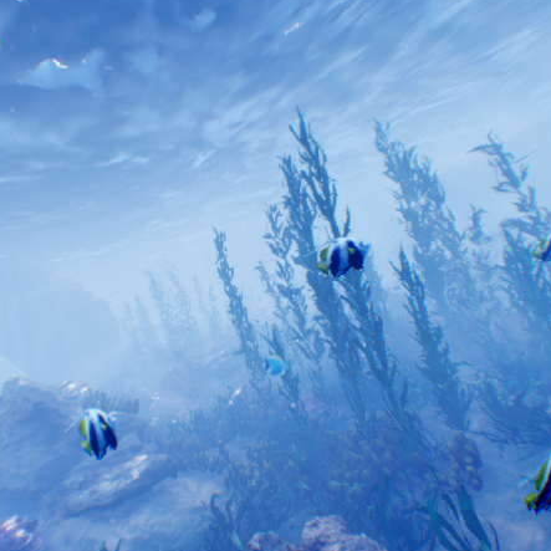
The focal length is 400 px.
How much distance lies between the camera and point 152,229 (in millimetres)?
39484

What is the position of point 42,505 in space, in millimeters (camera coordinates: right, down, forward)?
(-6752, 6632, 11006)

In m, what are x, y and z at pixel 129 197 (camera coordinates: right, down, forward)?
(-9.71, -5.21, 25.17)

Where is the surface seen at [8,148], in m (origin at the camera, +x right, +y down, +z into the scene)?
(-9.88, -4.69, 13.42)

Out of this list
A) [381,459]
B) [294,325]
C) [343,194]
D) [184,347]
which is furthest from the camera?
[343,194]

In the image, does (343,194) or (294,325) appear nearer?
(294,325)

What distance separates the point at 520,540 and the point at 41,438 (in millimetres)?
12416

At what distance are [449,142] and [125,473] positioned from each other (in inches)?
1993

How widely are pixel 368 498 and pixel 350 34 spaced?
580 inches

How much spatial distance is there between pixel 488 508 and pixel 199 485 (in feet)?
22.7

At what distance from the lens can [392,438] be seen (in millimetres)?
10390

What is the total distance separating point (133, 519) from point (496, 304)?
1282 cm

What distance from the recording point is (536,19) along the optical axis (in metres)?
19.9

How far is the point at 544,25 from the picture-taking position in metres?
21.1

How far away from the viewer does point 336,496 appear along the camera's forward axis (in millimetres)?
9220

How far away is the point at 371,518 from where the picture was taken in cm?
878

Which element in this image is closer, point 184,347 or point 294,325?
point 294,325

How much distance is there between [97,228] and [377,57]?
23604mm

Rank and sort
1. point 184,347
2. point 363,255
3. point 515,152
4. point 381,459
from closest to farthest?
point 363,255, point 381,459, point 184,347, point 515,152

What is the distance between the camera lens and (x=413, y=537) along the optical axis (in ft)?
25.8

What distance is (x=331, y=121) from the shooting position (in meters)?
24.3

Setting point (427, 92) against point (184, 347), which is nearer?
point (427, 92)

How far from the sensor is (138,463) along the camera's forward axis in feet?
35.8
